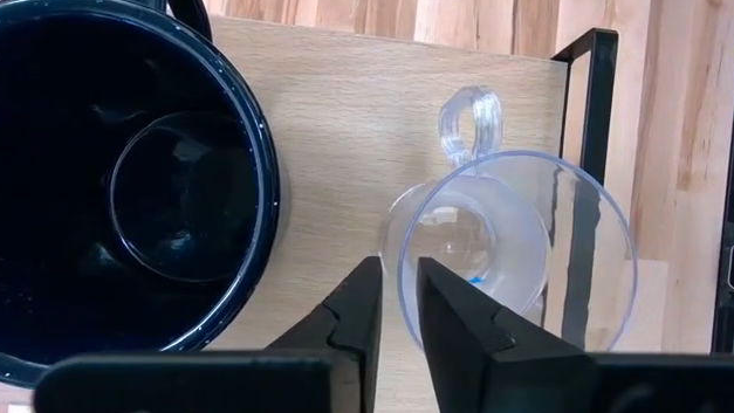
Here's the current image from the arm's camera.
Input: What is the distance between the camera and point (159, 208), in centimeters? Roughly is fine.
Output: Approx. 18 centimeters
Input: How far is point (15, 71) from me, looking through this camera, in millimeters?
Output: Approx. 110 millimeters
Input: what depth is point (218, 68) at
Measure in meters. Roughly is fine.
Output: Approx. 0.10 meters
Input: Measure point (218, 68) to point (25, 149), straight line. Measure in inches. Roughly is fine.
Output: Approx. 3 inches
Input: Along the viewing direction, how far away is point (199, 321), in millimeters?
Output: Approx. 97 millimeters
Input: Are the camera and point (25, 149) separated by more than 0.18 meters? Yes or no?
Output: No
